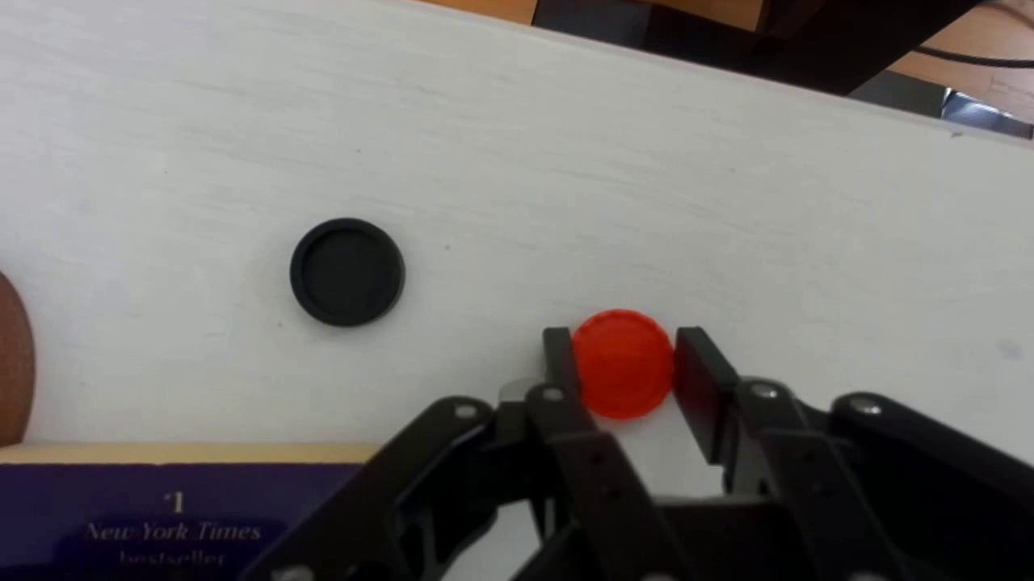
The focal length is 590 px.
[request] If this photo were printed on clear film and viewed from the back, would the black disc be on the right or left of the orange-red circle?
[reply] Right
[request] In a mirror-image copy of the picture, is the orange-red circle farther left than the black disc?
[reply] Yes
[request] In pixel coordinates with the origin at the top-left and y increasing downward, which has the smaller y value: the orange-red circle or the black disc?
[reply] The black disc
